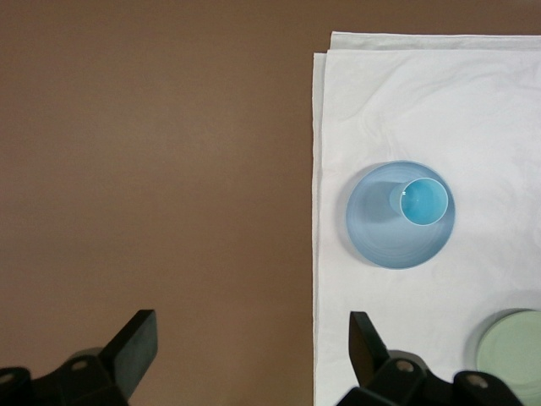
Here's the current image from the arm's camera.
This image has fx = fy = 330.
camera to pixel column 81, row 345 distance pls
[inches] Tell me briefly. Estimated at 26.2 inches.
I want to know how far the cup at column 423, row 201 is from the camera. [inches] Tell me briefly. I'd estimate 22.5 inches.
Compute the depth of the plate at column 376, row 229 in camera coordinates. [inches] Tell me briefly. Depth: 23.9 inches.
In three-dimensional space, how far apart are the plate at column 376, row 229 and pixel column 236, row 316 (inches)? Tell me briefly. About 12.6 inches.
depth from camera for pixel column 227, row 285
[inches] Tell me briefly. Roughly 25.2 inches.
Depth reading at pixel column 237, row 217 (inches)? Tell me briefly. It's 24.5 inches away.
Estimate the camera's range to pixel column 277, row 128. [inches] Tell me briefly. 23.5 inches, roughly.
